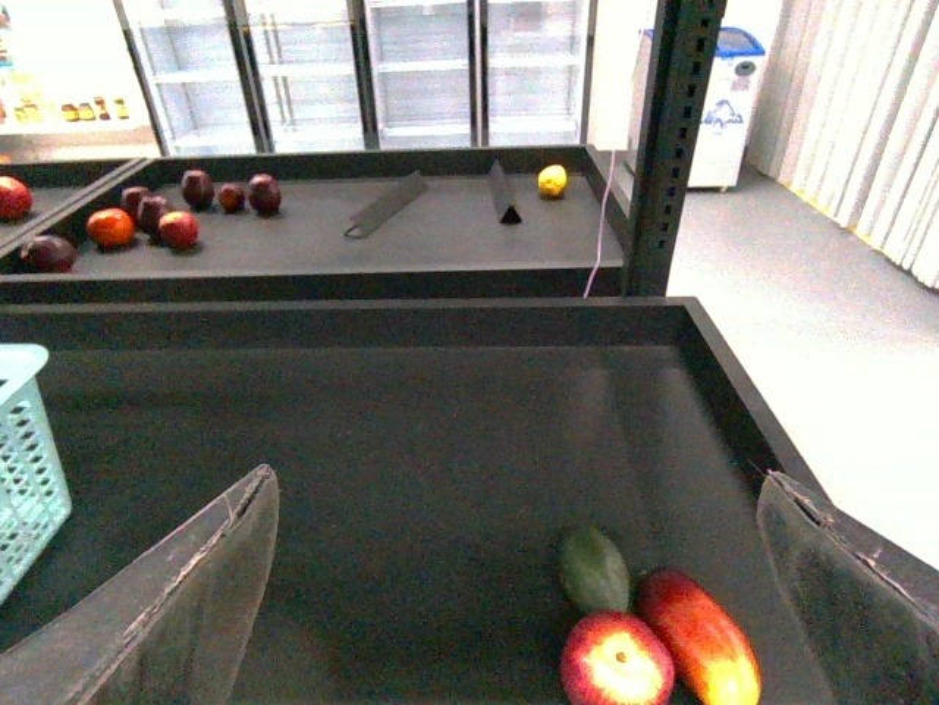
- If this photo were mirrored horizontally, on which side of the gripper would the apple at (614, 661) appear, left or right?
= left
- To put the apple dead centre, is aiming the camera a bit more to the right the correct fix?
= yes
